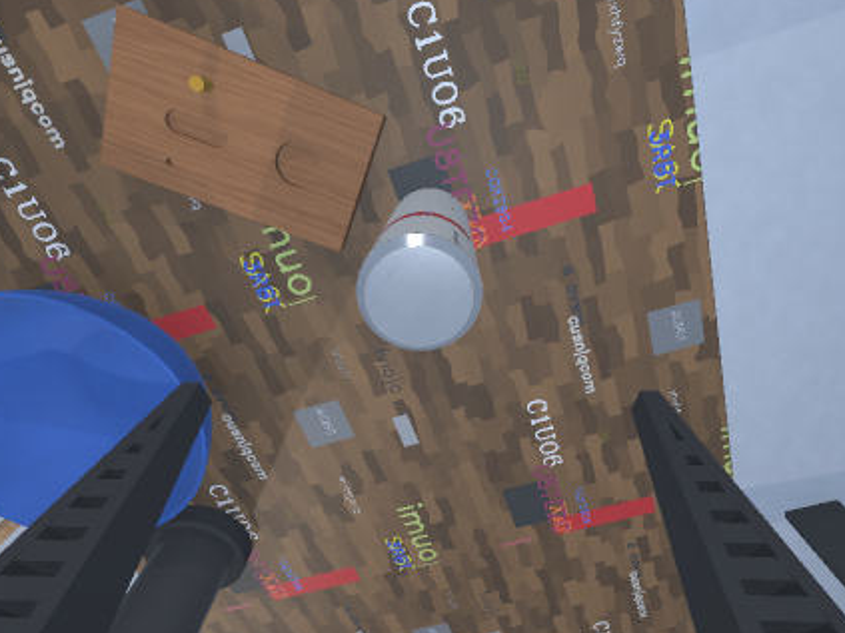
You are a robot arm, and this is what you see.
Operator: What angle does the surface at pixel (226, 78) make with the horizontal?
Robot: roughly 0 degrees
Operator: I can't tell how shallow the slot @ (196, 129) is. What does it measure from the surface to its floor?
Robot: roughly 4 mm
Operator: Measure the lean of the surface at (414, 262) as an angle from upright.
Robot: roughly 90 degrees
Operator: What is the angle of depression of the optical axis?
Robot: roughly 65 degrees
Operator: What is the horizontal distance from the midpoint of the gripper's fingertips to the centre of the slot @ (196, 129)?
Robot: roughly 157 mm
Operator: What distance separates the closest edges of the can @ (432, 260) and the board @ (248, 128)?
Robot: roughly 25 mm
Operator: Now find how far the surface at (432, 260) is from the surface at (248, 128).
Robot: roughly 172 mm
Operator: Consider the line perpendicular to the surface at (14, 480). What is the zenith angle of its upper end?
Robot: roughly 66 degrees
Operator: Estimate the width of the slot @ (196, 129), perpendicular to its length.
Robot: roughly 13 mm
